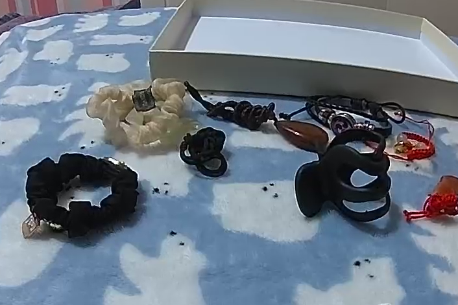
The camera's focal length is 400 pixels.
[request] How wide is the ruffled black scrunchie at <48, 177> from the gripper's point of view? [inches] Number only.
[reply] 2.4
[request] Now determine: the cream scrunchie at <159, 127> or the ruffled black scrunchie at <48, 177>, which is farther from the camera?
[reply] cream scrunchie
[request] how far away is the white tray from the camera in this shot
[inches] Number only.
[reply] 16.7
